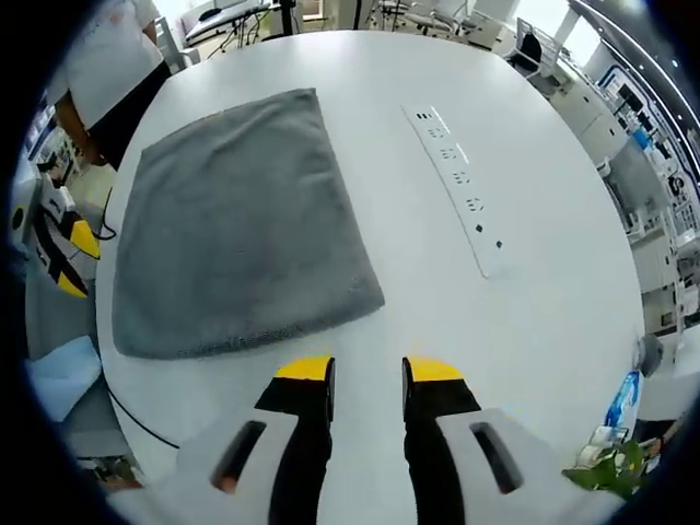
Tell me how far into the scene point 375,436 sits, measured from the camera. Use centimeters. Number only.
17.4
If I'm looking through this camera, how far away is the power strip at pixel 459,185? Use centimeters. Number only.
26.8
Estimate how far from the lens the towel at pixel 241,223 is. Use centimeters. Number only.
22.5
